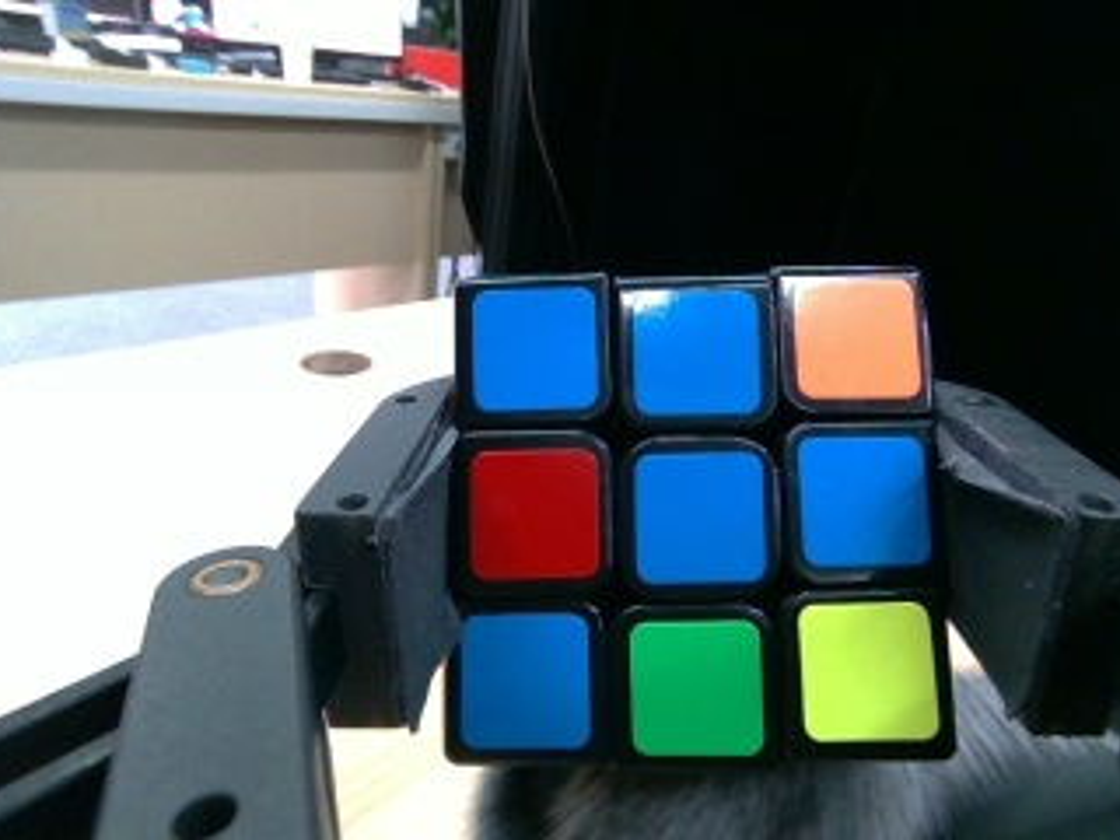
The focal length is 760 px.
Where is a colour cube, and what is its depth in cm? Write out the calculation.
Position in the image: (698, 579)
Opposite edges: (689, 276), (700, 759)
Apparent span = sqrt((700 - 689)**2 + (759 - 276)**2) = 483 px
Physical span ~ 6.1 cm
Distance = focal length * physical span / apparent span = 760 * 6.1 / 483 = 9.6 cm
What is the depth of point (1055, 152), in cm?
97.2
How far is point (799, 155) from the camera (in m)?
1.214
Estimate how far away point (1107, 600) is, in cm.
7.1
